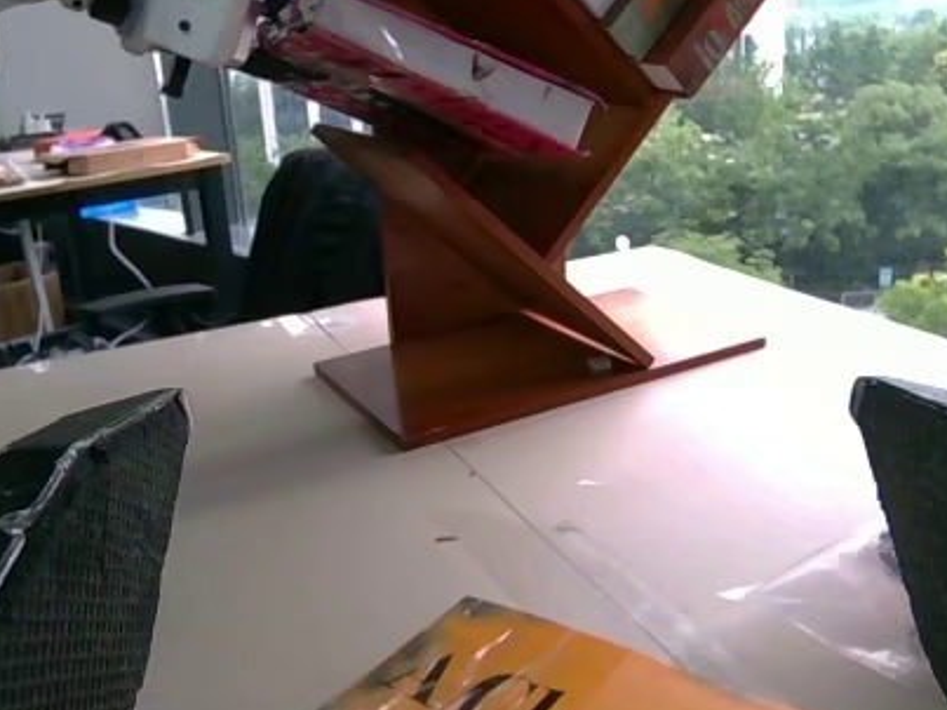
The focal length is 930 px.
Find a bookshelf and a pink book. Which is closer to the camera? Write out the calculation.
Bookshelf: pixel (567, 349), depth ≈ 68.6 cm
Pink book: pixel (379, 59), depth ≈ 46.6 cm
Comparison: 46.6 < 68.6
Closer to the camera: pink book
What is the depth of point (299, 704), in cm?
34.8
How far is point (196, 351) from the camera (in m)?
0.763
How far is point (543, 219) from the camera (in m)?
0.619
